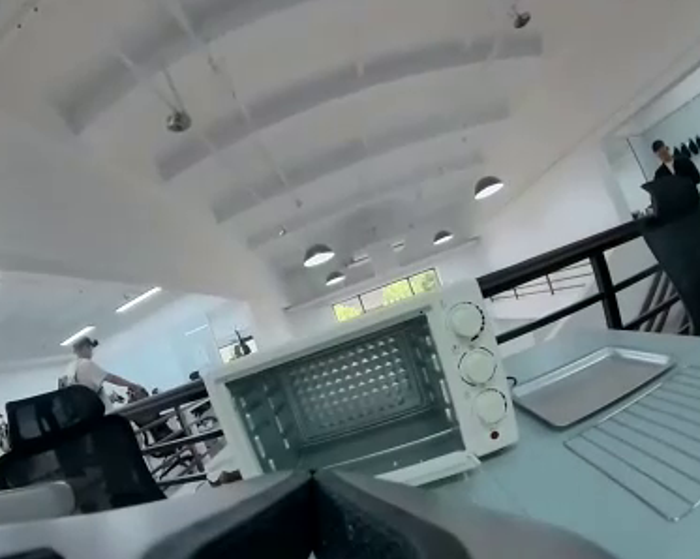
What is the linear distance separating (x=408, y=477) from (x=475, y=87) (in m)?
4.90

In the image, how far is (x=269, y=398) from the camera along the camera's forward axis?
1.698ft

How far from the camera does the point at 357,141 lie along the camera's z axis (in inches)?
165.60

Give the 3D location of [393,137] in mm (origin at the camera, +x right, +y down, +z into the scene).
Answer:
(694, -2215, 4348)

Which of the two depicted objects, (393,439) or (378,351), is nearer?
(393,439)

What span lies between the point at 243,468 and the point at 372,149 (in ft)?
15.56

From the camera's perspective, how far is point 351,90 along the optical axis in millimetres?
3338

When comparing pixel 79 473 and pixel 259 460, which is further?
pixel 79 473

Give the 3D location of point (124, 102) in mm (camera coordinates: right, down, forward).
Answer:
(-2028, -1791, 2057)

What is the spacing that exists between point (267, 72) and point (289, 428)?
341.4 centimetres

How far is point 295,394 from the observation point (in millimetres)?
614

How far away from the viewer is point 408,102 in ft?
12.39

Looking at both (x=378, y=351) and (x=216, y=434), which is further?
(x=216, y=434)

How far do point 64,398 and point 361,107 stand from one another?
421.6 cm

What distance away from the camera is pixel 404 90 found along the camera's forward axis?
141.09 inches

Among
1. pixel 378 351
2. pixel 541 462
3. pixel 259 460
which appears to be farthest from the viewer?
pixel 378 351

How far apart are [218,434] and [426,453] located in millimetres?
973

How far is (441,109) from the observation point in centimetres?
403.0

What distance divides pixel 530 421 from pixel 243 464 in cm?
49.7

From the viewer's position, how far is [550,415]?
16.24 inches

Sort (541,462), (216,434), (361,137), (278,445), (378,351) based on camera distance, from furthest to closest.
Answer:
(361,137) → (216,434) → (378,351) → (278,445) → (541,462)

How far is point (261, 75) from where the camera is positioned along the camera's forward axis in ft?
8.89

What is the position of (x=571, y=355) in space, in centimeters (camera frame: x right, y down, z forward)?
(58.3, 17.3, 63.6)
